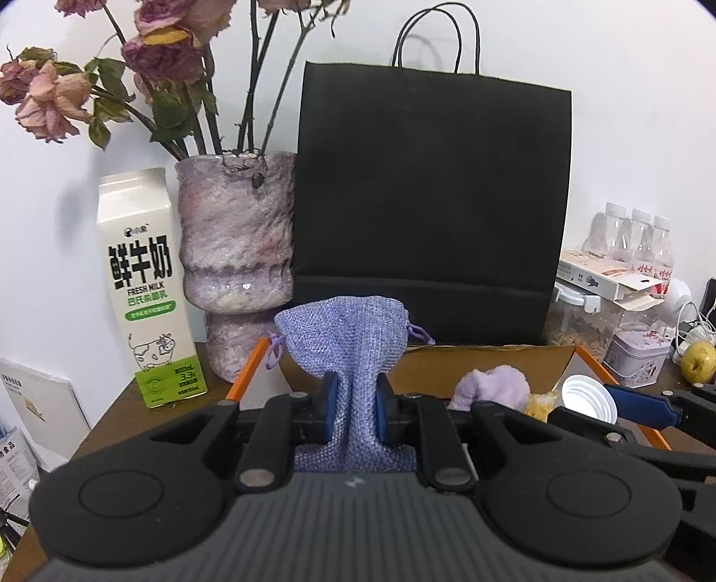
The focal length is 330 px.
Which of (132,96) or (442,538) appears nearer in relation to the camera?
(442,538)

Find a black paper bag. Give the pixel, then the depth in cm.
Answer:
[430,202], 28.0 cm

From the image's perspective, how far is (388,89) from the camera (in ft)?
0.819

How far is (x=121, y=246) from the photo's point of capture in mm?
235

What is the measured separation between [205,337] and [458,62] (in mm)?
456

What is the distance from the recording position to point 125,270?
243 millimetres

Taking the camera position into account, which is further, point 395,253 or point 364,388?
point 395,253

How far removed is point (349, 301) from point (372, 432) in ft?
0.322

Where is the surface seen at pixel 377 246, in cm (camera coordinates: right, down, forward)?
(1.9, -4.7, 29.6)

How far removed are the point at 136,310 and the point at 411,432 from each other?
10.80 inches

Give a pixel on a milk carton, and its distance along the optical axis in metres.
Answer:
(146,291), 0.260 metres

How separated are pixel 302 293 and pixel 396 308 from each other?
0.447 ft

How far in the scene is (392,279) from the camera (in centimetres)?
30.5

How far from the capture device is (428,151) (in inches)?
10.45

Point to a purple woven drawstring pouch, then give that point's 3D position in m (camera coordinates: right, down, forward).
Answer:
(347, 336), at (-0.004, 0.020, 0.175)

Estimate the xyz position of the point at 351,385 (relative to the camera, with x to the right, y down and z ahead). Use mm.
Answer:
(-2, 37, 138)

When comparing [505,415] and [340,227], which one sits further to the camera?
[340,227]

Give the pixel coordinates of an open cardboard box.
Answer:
(488,365)

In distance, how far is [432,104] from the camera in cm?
25.1

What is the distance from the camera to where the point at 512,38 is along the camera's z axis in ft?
0.973

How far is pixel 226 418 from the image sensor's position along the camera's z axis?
3.25 inches
